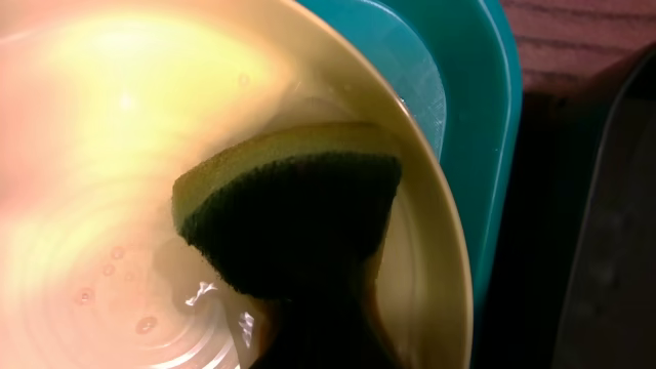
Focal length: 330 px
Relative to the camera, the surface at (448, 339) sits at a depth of 3.6 inches.
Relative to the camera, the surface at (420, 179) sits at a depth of 3.6 inches.
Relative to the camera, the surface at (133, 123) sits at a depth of 3.9 inches.
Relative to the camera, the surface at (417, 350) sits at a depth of 3.8 inches.
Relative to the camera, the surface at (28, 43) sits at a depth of 3.7 inches.
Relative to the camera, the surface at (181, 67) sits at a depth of 3.8 inches.
